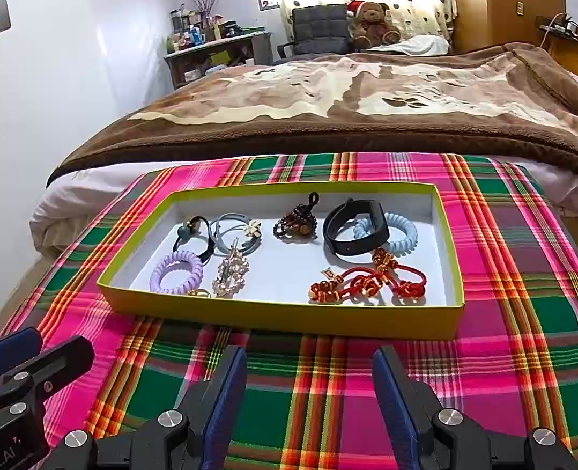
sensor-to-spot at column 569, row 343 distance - 6.2 in
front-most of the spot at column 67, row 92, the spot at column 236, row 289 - the spot at column 236, row 289
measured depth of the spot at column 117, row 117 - 69.5 in
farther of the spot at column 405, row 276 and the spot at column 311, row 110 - the spot at column 311, row 110
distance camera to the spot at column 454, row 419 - 2.6 in
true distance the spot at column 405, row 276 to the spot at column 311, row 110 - 25.8 in
